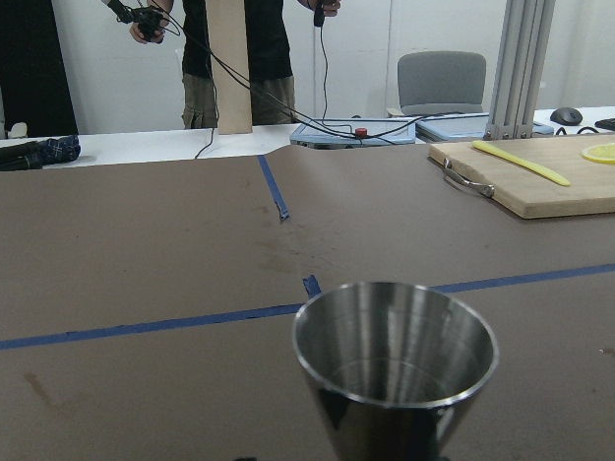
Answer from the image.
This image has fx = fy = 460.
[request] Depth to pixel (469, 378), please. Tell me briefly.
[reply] Maybe 12.0 centimeters.
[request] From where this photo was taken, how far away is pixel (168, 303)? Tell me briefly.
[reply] About 33.2 centimeters from the camera.
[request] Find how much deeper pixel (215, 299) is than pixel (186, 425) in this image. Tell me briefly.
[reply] Approximately 10.2 centimeters.
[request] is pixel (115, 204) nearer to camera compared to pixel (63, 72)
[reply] yes
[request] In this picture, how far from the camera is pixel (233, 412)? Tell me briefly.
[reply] Somewhere near 23.9 centimeters.
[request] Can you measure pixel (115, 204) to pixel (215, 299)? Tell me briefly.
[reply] About 24.4 centimeters apart.
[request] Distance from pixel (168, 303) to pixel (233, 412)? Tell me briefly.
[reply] Somewhere around 11.9 centimeters.
